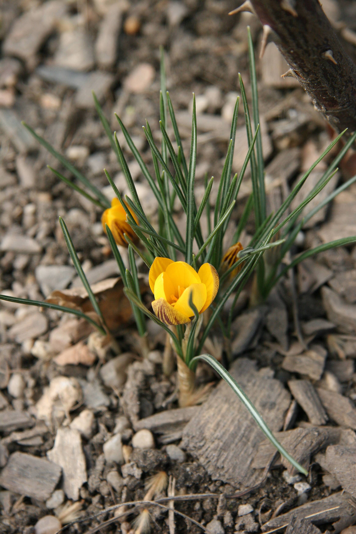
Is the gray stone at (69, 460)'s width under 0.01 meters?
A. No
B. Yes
A
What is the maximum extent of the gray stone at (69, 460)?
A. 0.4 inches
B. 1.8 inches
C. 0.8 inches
B
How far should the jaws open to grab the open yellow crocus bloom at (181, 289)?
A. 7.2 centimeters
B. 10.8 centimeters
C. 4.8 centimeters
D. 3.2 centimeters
D
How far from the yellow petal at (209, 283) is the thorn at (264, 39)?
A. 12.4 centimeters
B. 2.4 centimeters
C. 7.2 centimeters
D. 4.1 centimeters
A
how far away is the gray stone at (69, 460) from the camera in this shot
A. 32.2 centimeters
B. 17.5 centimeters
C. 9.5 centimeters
A
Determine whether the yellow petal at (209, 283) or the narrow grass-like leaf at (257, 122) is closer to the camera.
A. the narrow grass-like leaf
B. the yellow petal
B
